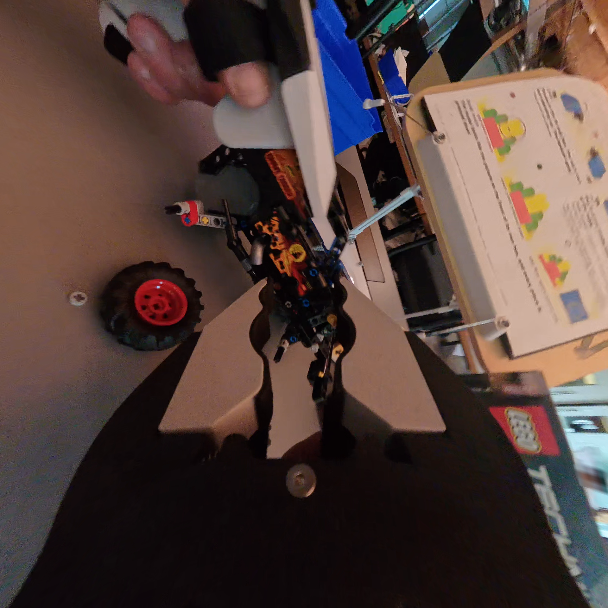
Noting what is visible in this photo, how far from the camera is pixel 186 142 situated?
0.237 metres

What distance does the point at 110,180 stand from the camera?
0.177m

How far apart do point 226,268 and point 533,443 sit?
0.260 metres

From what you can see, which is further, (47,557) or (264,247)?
(264,247)

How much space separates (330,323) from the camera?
0.181 m

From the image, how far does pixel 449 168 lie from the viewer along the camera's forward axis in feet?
0.816

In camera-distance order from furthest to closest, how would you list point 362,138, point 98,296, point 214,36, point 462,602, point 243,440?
point 362,138
point 98,296
point 214,36
point 243,440
point 462,602

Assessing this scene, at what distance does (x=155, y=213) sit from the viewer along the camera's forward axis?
0.643 ft

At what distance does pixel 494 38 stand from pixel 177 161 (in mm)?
7491

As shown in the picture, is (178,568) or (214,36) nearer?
(178,568)

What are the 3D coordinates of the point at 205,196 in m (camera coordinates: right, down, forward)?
(-0.062, -0.069, 0.162)

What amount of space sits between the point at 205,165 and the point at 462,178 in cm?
25.0

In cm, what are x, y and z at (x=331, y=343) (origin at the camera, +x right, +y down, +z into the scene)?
(2.0, 2.9, 18.7)

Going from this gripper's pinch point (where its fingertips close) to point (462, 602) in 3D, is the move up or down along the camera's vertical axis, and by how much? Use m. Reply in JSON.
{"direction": "down", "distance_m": 0.058}

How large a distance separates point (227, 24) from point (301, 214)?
0.268 ft

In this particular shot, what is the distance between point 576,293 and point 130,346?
1.290 feet

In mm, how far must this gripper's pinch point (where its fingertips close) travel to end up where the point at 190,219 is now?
81

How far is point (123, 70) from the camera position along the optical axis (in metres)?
0.208

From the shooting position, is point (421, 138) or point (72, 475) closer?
point (72, 475)

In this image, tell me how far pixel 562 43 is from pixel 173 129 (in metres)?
7.784

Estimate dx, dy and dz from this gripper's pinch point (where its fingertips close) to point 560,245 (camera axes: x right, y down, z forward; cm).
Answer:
(26.4, -4.5, 11.1)

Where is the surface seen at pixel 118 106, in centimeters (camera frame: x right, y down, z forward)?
(-14.3, -15.3, 19.7)

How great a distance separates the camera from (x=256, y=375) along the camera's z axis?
0.248ft

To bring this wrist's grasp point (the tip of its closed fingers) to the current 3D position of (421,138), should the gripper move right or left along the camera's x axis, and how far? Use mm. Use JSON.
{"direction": "right", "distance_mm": 125}

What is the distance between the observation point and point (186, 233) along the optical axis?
0.692 ft

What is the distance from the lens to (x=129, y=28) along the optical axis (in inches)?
5.18

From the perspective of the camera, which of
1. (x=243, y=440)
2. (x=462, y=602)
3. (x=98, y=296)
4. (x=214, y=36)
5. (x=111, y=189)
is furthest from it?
(x=111, y=189)
